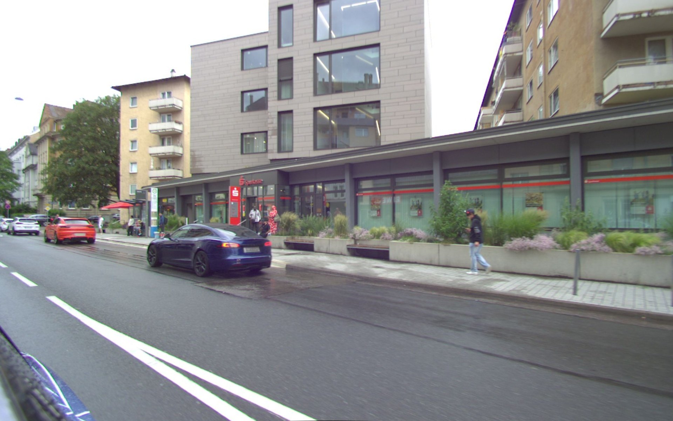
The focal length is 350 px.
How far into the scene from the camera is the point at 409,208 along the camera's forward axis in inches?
684

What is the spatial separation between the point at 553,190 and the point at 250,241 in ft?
37.9

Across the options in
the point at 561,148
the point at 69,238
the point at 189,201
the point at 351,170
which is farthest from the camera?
the point at 189,201

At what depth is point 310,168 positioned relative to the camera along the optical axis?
20527 mm

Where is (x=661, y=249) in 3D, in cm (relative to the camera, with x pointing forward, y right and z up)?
(793, 750, -88)

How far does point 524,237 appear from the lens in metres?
10.2

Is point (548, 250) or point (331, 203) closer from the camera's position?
point (548, 250)

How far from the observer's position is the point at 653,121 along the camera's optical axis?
11027mm

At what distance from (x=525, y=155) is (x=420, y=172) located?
15.0 feet

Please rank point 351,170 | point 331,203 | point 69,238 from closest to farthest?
point 351,170 → point 69,238 → point 331,203

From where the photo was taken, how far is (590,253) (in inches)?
345

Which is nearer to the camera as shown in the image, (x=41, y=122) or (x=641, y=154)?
(x=641, y=154)

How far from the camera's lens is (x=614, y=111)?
36.1 feet

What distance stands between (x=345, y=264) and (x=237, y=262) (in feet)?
14.6

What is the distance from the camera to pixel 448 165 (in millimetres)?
15490

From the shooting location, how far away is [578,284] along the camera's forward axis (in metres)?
8.29

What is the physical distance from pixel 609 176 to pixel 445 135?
20.0 ft

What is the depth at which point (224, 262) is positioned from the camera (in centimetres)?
873

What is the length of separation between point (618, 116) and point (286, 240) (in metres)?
13.2

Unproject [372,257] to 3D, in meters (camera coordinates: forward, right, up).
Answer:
(13.71, 1.60, -1.84)

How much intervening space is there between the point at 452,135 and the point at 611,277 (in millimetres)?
8477

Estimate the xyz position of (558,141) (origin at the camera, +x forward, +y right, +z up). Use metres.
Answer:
(12.83, 8.32, 2.42)
